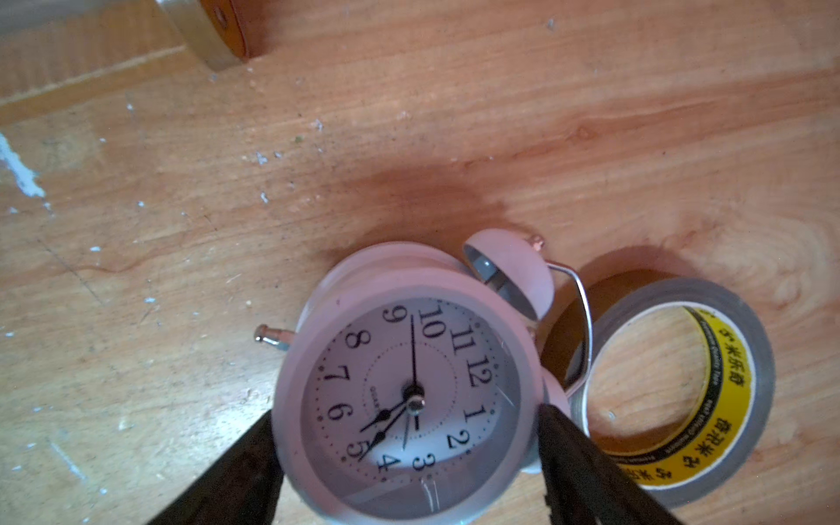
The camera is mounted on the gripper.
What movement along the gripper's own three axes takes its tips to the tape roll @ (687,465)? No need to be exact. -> 0.13 meters right, 0.06 meters down, 0.02 meters forward
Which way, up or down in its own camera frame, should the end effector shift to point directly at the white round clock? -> up
